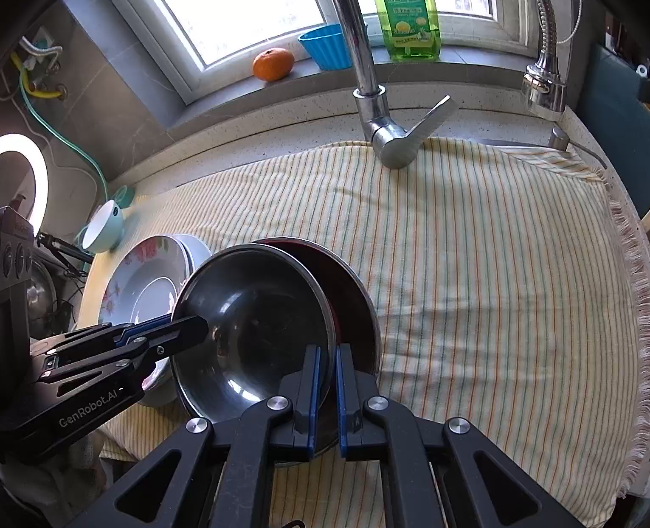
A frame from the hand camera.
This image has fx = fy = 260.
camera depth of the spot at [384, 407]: 7 centimetres
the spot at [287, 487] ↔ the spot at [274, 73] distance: 55 centimetres
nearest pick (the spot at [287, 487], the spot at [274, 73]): The spot at [287, 487]
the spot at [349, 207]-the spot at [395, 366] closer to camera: The spot at [395, 366]
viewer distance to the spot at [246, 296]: 17 centimetres
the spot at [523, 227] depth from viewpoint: 19 centimetres
